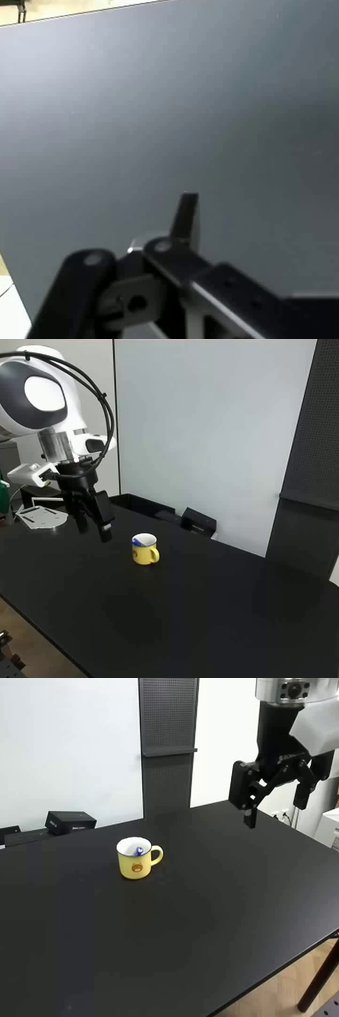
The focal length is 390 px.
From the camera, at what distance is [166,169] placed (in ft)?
1.685

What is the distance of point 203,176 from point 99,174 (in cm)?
14.4

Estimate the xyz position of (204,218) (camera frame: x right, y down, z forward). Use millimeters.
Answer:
(48, 67, 529)

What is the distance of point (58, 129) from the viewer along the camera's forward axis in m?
0.540

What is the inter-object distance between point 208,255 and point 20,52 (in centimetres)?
35.5

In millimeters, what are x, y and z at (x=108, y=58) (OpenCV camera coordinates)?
(-69, -128, 471)

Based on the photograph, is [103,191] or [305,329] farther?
[103,191]

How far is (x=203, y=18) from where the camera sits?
0.414 meters

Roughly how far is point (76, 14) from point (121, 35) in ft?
0.188

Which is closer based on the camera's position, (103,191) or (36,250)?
(103,191)

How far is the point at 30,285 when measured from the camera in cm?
70.1

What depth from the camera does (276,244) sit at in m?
0.510

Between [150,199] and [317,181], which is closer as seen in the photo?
[317,181]

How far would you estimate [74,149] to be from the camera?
54.6 cm

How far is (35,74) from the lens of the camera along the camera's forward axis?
513 mm

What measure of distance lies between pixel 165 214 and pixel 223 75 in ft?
0.694

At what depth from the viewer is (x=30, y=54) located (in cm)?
50.3

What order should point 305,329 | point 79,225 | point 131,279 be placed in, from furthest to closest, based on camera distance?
point 79,225 > point 131,279 > point 305,329

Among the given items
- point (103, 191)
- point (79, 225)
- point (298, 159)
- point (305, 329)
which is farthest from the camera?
point (79, 225)

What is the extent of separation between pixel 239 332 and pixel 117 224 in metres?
0.512

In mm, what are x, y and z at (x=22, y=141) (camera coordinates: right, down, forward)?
(-194, -39, 568)

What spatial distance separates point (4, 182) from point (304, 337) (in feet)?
1.975

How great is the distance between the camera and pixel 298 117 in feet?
1.392
